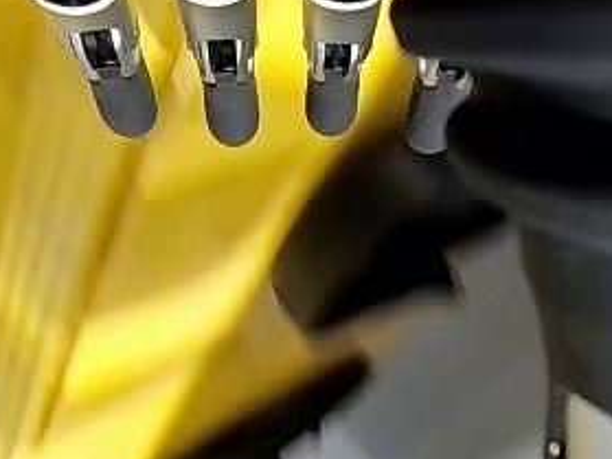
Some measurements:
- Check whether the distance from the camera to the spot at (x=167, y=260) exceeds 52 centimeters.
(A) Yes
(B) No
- B
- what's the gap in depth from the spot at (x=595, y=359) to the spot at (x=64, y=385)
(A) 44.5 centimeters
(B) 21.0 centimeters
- B
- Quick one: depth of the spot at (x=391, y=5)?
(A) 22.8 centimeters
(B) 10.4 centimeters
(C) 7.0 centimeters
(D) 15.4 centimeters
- C
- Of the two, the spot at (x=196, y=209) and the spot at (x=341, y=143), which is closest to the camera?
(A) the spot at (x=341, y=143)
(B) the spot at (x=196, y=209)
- B
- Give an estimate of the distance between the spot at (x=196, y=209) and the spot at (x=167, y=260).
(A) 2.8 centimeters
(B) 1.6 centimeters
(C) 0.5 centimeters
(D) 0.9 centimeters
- A
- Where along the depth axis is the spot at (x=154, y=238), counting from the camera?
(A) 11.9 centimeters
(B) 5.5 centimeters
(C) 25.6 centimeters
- C
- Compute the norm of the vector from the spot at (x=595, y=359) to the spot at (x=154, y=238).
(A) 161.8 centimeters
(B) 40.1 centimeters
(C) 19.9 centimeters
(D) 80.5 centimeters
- C
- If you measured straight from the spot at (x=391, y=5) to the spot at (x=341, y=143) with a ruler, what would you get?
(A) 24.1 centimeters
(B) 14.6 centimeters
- A
